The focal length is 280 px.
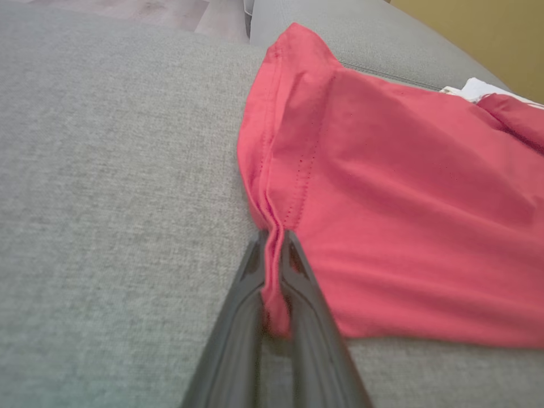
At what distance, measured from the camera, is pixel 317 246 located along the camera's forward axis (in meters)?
0.105

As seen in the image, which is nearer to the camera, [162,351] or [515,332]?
[162,351]

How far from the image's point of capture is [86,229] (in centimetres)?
8.8

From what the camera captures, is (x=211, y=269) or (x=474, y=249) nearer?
(x=211, y=269)

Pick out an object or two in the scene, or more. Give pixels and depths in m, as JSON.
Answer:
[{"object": "red hem", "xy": [273, 266], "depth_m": 0.085}, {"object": "yellow wall", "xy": [533, 50], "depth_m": 0.617}]

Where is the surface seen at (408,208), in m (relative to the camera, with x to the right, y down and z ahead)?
(0.062, 0.002, 0.125)

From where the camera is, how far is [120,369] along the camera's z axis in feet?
0.219

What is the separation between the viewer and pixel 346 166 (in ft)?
0.421

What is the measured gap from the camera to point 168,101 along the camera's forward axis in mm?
147

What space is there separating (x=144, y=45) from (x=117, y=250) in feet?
0.555

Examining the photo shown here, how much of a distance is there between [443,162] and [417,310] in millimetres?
77

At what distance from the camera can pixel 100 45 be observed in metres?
0.176

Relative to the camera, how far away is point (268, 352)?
0.256 ft

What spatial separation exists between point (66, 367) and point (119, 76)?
0.145m

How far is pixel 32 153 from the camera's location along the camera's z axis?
102 millimetres

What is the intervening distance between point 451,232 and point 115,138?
0.502 ft

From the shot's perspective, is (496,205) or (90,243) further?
(496,205)

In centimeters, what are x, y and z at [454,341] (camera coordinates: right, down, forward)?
(6.6, 5.0, 9.6)
